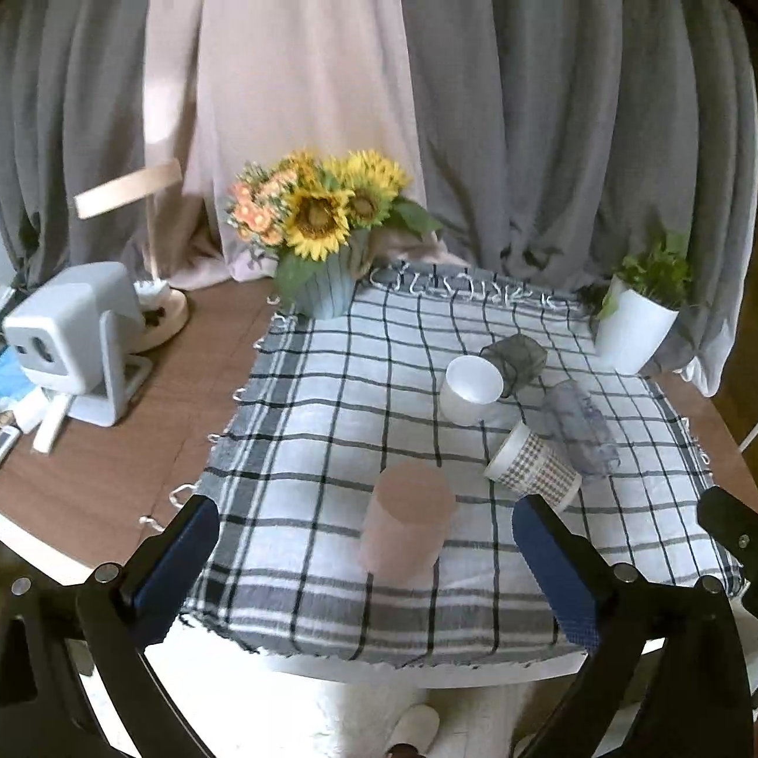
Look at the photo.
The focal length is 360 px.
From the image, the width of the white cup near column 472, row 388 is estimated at 0.061 m.
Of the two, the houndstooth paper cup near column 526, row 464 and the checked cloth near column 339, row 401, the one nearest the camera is the houndstooth paper cup.
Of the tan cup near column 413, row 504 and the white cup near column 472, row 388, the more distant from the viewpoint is the white cup.
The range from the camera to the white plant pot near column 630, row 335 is 0.473 m.
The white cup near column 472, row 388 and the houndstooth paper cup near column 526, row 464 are 0.106 m apart.
